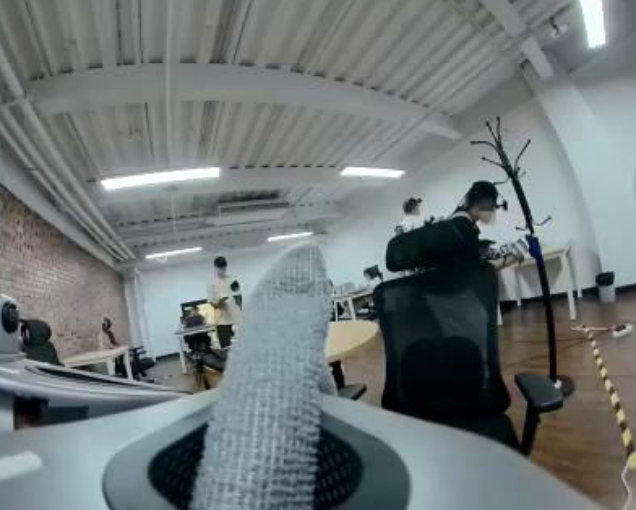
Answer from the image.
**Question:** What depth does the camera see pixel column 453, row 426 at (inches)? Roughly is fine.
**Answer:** Maybe 28 inches.

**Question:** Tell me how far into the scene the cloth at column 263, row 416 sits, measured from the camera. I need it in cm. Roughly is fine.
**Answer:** Around 6 centimetres.

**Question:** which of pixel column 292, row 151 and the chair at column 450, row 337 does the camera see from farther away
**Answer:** That's pixel column 292, row 151.

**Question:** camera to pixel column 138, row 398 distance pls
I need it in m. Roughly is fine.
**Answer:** Approximately 0.08 metres.

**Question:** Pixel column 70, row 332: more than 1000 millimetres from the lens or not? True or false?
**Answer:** true

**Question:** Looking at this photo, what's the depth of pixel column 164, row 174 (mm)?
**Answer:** Roughly 1906 millimetres from the viewpoint.

